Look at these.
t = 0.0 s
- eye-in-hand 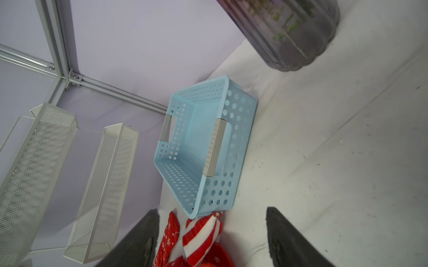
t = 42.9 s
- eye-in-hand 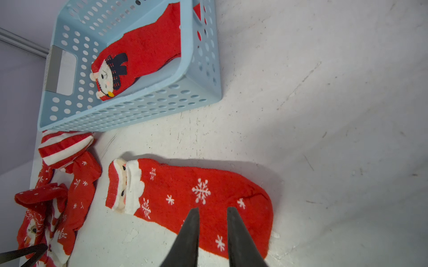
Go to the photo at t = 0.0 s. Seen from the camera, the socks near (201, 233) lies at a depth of 233 millimetres.
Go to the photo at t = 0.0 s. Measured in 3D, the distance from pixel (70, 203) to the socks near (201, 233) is 467 millimetres.
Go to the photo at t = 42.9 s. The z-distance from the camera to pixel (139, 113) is 195 millimetres.
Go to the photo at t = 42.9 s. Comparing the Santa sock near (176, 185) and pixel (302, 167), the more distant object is the Santa sock near (176, 185).
